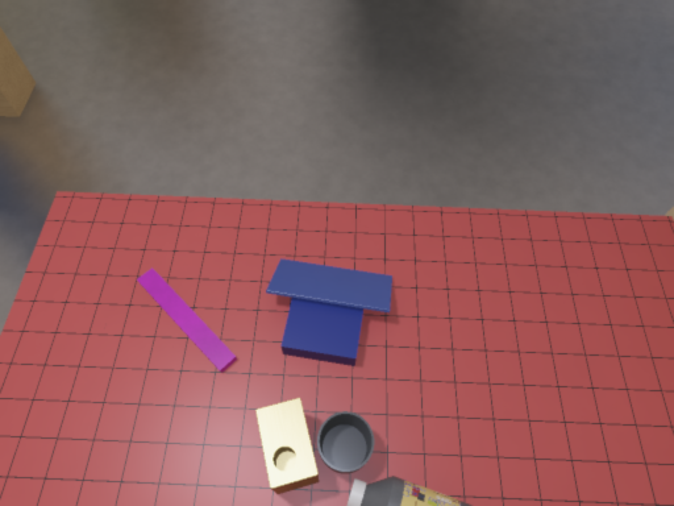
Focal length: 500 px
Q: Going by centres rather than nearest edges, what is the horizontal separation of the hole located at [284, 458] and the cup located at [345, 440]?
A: 7 centimeters
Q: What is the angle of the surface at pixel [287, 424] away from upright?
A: 90°
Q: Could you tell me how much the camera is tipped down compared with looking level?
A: 60°
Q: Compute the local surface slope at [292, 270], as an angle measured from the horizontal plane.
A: 30°
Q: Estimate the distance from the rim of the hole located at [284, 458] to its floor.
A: 4 centimeters
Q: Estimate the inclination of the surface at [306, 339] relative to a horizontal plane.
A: 0°
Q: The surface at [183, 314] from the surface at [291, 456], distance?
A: 23 centimeters
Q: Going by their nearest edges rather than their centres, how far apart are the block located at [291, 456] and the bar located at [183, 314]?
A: 8 centimeters
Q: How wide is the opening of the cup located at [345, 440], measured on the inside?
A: 6 centimeters
